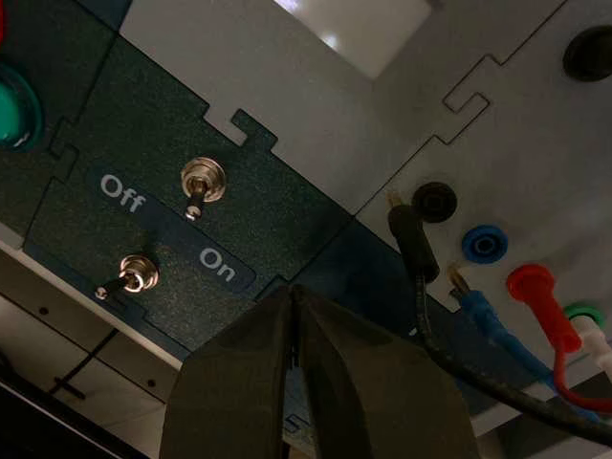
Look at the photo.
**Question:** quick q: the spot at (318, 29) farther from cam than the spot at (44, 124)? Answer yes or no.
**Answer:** No.

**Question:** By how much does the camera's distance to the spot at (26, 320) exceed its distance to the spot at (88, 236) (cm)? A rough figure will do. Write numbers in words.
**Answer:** Twenty-five centimetres.

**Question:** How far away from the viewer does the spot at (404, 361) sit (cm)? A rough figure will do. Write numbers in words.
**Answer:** Eight centimetres.

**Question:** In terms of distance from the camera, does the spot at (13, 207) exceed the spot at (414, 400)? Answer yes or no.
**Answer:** Yes.

